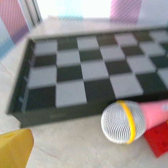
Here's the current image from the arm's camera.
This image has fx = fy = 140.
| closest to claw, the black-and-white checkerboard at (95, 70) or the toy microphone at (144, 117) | The toy microphone |
